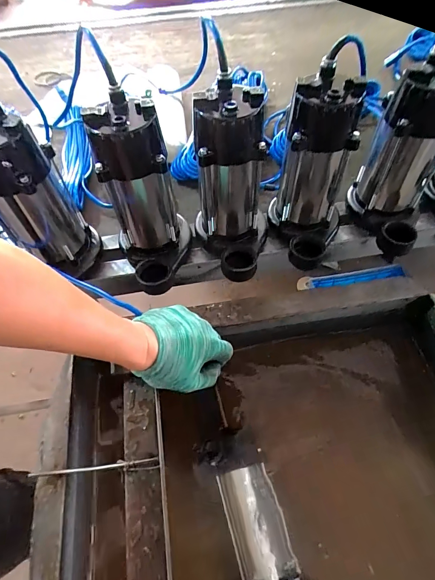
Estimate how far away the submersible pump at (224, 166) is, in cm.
48.7
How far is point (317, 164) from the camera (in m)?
0.440
